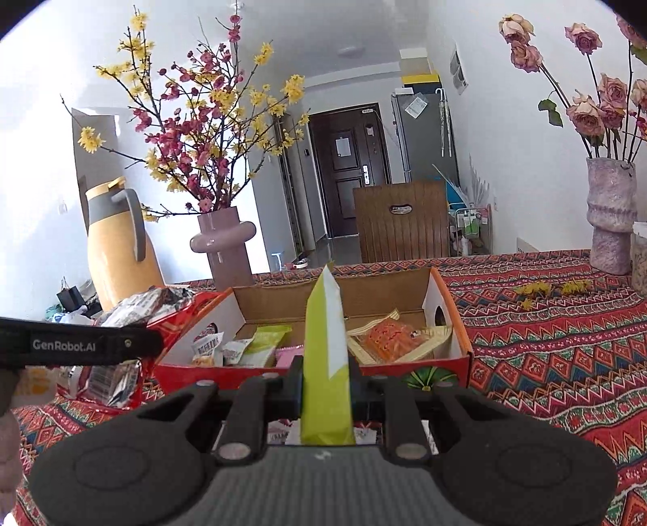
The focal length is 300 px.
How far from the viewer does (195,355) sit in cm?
36.5

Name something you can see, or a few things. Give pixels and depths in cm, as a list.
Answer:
- slim green packet (326, 348): 12.0 cm
- box (443, 300): 33.0 cm
- patterned red cloth (546, 344): 29.4 cm

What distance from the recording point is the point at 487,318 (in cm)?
38.7

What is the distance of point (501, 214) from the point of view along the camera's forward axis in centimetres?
156.0

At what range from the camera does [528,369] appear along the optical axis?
0.863 ft

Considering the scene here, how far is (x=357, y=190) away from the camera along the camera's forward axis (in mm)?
1224

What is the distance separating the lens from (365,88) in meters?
3.73

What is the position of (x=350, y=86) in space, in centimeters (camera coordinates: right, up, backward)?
(39.7, 309.5, -376.0)

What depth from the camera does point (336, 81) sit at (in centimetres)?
372.6

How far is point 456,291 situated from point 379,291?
157 mm

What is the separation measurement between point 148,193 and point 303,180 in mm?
2102

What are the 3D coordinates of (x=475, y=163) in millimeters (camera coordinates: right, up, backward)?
(1165, 989, -1946)

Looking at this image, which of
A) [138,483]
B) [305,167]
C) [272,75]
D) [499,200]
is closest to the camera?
[138,483]

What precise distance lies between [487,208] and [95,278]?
2.16m

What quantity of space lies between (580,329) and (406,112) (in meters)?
2.97

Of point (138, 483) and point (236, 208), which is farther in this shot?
point (236, 208)

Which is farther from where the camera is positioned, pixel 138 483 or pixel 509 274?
pixel 509 274

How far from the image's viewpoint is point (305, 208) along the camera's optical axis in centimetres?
399.8
